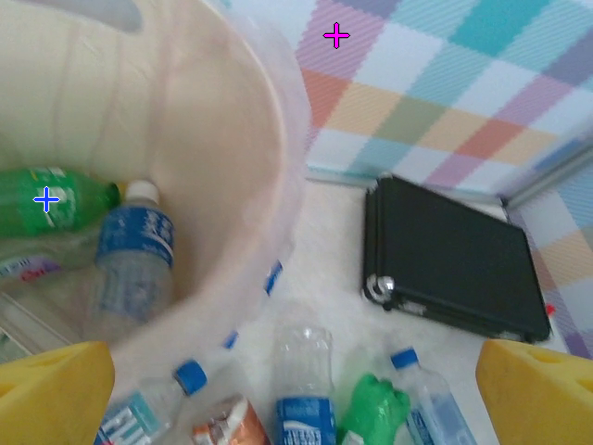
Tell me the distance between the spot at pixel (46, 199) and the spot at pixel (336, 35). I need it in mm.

348mm.

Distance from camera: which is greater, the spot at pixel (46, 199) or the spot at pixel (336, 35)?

The spot at pixel (336, 35).

